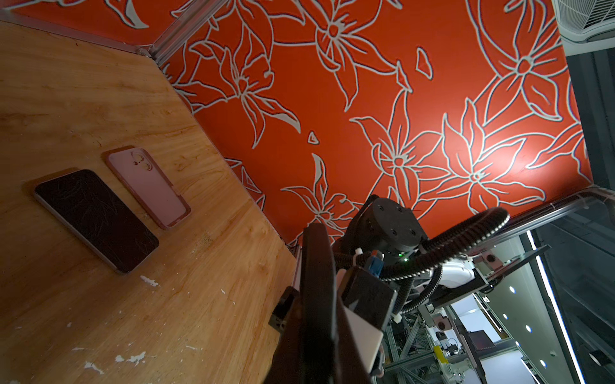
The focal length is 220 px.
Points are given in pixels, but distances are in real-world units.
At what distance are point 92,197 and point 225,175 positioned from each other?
0.326 metres

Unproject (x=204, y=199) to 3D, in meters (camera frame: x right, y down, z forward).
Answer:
(-0.253, 0.033, 0.504)

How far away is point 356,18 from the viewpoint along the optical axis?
58.1 cm

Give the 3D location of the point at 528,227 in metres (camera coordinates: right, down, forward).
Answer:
(0.702, 0.132, 0.699)

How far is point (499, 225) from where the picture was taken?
143mm

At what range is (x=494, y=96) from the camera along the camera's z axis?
612 millimetres

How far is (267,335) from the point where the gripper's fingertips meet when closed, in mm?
473

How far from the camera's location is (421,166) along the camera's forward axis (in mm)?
695

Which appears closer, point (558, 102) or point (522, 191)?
point (558, 102)

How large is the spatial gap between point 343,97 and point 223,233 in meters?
0.486

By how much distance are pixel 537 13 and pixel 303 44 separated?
0.600m

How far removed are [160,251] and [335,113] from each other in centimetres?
54.3

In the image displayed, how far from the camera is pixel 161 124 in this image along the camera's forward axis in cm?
49.9

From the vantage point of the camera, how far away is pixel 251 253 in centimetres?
56.1

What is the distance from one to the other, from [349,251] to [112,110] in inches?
19.50

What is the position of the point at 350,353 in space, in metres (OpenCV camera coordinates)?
(0.011, 0.047, 0.064)

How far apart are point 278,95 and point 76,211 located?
51.9 centimetres

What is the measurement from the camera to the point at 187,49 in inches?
25.19

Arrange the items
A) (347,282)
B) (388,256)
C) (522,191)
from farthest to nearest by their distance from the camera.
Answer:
(522,191)
(388,256)
(347,282)

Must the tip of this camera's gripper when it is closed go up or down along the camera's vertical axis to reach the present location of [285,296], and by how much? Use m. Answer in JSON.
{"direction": "down", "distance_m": 0.046}

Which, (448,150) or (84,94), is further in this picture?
(448,150)

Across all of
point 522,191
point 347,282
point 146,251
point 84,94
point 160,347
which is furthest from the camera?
point 522,191

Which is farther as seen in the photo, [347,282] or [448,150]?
[448,150]

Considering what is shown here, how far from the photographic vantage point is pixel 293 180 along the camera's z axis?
749mm

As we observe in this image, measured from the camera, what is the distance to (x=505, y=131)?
2.096 ft

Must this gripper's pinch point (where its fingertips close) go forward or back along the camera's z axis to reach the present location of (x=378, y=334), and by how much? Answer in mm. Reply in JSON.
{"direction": "forward", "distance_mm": 27}

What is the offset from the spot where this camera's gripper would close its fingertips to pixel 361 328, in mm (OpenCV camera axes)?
(28, 25, 27)
